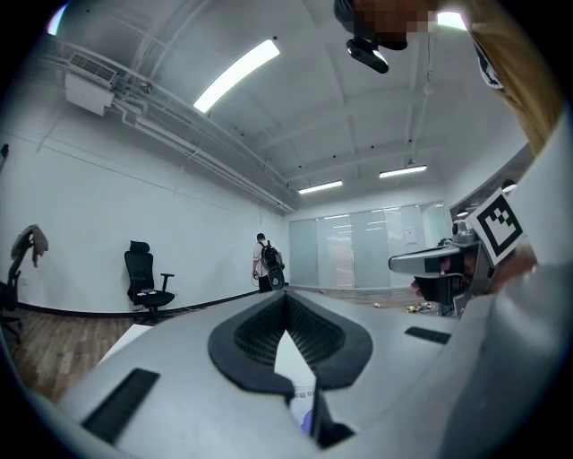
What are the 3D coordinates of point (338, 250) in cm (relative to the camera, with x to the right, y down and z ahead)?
(167.2, 72.8, 401.2)

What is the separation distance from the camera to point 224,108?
196.9 centimetres

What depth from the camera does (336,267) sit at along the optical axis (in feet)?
12.94

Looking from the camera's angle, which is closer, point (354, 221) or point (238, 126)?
point (238, 126)

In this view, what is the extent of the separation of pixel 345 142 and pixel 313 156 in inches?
36.39

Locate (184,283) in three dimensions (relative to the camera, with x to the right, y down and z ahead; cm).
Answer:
(-175.5, 99.2, 195.1)

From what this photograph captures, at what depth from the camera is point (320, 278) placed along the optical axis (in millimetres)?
4116

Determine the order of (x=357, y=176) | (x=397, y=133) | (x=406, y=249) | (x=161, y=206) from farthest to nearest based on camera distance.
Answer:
(x=357, y=176) > (x=406, y=249) > (x=397, y=133) > (x=161, y=206)

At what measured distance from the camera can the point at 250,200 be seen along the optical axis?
3.69m

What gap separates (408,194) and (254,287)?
5.30 metres

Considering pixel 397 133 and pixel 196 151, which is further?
pixel 397 133

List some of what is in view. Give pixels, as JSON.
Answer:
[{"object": "pack", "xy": [304, 409]}]

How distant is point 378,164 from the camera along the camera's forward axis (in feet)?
11.16

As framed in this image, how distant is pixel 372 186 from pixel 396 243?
74.87 inches

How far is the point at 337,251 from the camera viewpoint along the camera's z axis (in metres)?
4.01

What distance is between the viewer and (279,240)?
477.3 cm

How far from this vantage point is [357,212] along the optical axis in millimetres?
3932

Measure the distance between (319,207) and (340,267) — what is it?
6.964 feet
